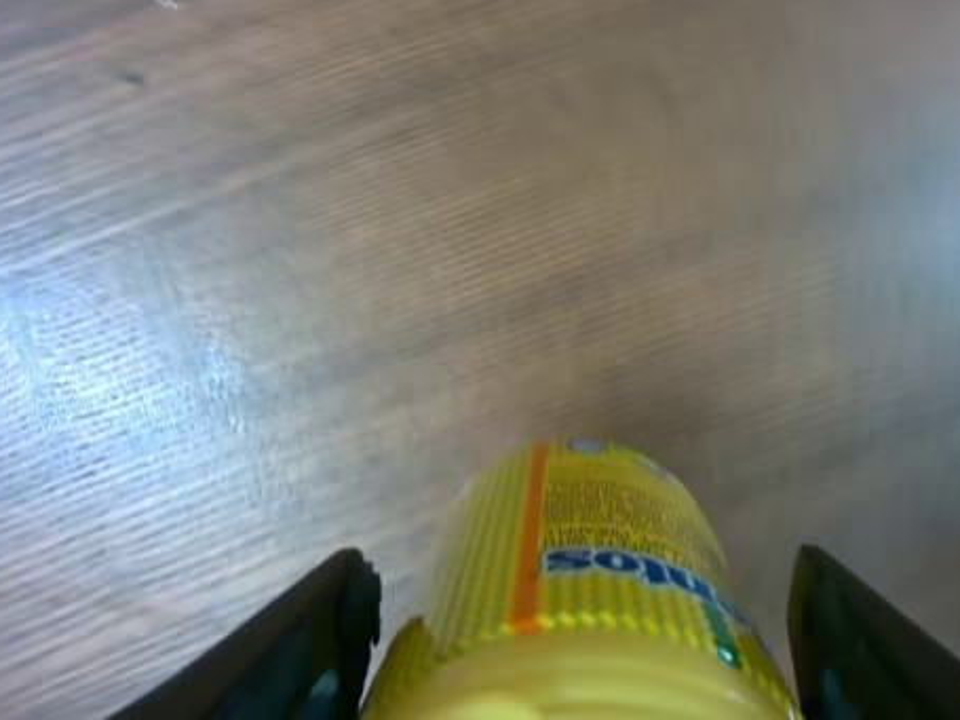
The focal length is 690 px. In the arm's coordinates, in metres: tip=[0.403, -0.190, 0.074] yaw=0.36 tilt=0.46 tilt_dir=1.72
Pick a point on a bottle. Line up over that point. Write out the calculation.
Bottle: at (583, 581)
Where the gripper would land: (576, 583)
Offset right in the picture ≈ -0.001 m
Offset up in the picture ≈ 0.007 m
Picture right, in the arm's axes = (cos(yaw), sin(yaw)) = (cos(0.36), sin(0.36)) = (0.936, 0.352)
Picture up, in the arm's axes = (-sin(yaw), cos(yaw)) = (-0.352, 0.936)
Move = offset right · picture right + offset up · picture up = -0.001 · (0.936, 0.352) + 0.007 · (-0.352, 0.936) = (-0.003, 0.006) m
New position = tip + move = (0.403, -0.190) + (-0.003, 0.006) = (0.400, -0.184) m
Distance to move = √((-0.003)² + 0.006²) = 0.007 m
Lined up before moving (within 0.02 m)? 0.007 < 0.02, so yes
